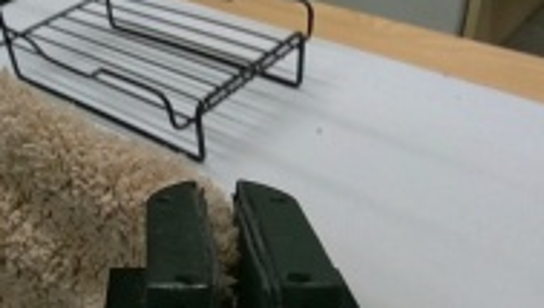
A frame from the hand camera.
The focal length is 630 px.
Is the spot at pixel 1,191 less than 30 centimetres out from the lens? Answer yes or no.
Answer:
Yes
Note to self: check how much farther the spot at pixel 148,50 is from the camera than the spot at pixel 312,151. Give it in centimetres. A rough figure will do.
Answer:
That's about 11 centimetres.
How far is the spot at pixel 519,214 from the spot at pixel 430,191? Give it in centimetres. A rough figure will do.
Answer:
Roughly 5 centimetres in a straight line.
Tell which is farther away: the spot at pixel 539,292 or the spot at pixel 430,191.
Answer:
That's the spot at pixel 430,191.
Need depth of the spot at pixel 390,303 from the camera. Give it in centimetres. A rough figure will do.
Answer:
Somewhere near 30 centimetres.
How far apart are the spot at pixel 148,50 and the spot at pixel 539,292 in real space, point to point? Give it in centimetres. A rough figure will do.
Answer:
About 34 centimetres, straight-line.
